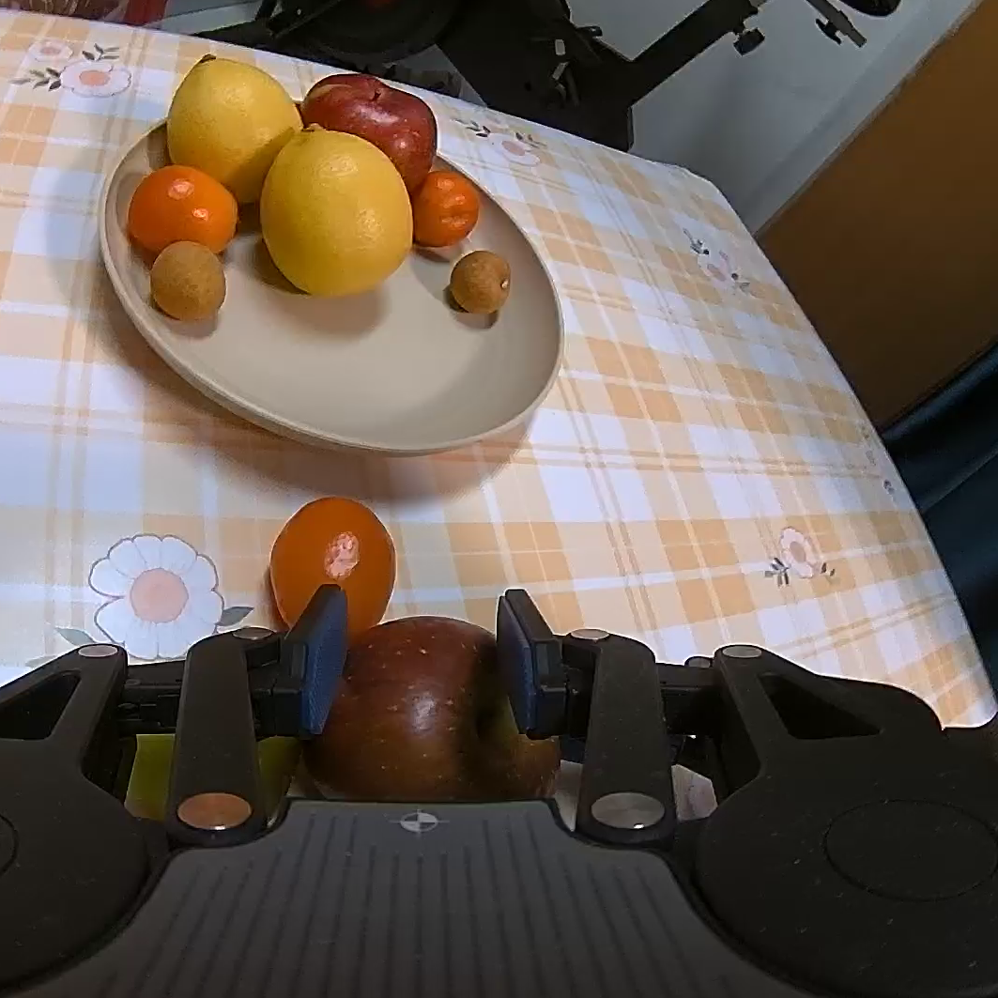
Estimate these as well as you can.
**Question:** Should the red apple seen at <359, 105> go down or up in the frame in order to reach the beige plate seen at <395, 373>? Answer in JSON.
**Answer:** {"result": "down"}

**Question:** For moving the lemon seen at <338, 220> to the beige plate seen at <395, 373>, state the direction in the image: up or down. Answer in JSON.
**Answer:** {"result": "down"}

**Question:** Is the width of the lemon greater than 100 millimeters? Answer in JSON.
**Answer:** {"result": false}

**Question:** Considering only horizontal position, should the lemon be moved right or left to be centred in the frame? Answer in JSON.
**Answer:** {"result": "right"}

